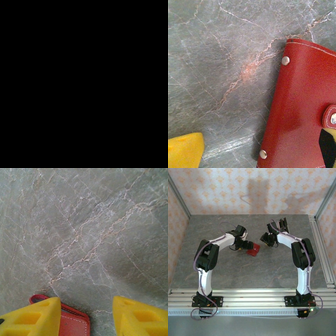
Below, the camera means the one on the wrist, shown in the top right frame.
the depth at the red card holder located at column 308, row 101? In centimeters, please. The depth is 10 cm.
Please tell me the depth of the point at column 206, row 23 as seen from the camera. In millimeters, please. 89 mm, roughly.
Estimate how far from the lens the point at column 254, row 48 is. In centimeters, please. I'd estimate 10 cm.
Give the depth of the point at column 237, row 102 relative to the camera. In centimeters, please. About 10 cm.
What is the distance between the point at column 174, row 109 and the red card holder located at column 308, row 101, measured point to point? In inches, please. My estimate is 4 in.
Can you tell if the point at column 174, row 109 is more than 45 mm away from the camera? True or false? True.
